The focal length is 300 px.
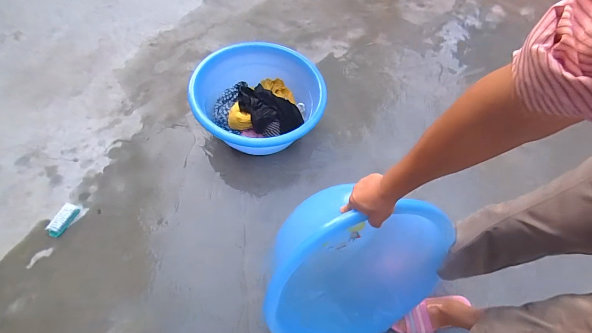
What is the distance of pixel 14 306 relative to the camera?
796mm

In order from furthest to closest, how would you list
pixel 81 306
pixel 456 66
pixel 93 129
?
pixel 456 66 > pixel 93 129 > pixel 81 306

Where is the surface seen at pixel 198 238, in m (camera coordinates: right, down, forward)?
(-0.296, 0.219, 0.916)

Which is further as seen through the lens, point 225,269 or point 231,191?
point 231,191

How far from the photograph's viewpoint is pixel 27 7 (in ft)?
4.629

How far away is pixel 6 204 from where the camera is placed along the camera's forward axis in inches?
36.27

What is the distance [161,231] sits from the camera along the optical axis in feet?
3.024

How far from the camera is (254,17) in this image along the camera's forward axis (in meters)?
1.430

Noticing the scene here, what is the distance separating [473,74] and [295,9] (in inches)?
33.94

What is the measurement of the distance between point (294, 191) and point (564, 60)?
2.804 ft

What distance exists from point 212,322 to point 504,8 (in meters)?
1.885

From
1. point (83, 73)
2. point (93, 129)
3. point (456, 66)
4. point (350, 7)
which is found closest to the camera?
point (93, 129)

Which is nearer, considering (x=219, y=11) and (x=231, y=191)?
(x=231, y=191)

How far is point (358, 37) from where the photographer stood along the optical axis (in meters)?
1.412

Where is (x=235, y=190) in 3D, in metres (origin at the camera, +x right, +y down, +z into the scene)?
(-0.205, 0.081, 1.023)

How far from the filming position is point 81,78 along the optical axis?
3.923 feet

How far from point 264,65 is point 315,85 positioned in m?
0.205

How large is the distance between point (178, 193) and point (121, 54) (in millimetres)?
716

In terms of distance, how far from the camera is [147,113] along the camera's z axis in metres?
1.149

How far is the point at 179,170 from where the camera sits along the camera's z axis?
1047 mm

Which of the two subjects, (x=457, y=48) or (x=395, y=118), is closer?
(x=395, y=118)

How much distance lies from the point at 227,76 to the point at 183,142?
291mm

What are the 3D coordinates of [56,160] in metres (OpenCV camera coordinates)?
(-0.800, -0.021, 1.008)
